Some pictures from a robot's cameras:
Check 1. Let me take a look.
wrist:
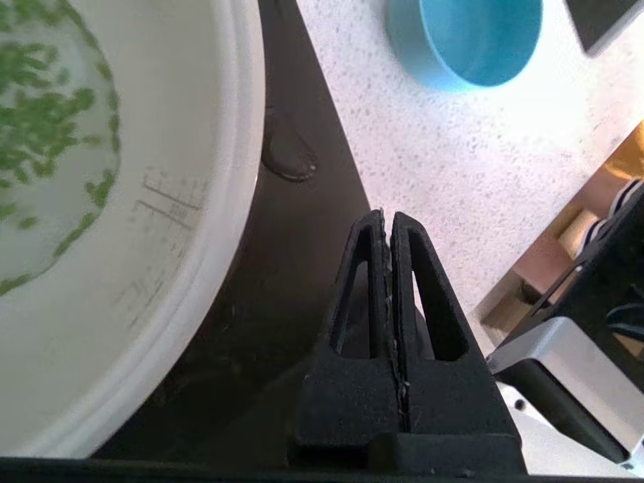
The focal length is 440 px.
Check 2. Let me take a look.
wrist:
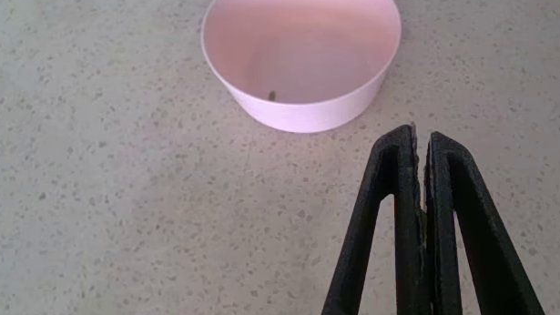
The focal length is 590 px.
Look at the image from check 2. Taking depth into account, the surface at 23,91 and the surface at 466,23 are 29.0 cm apart.
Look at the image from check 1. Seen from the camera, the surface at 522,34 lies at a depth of 34.0 cm.
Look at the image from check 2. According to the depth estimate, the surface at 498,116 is 34.6 cm from the camera.
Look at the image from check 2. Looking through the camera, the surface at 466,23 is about 39.1 cm away.
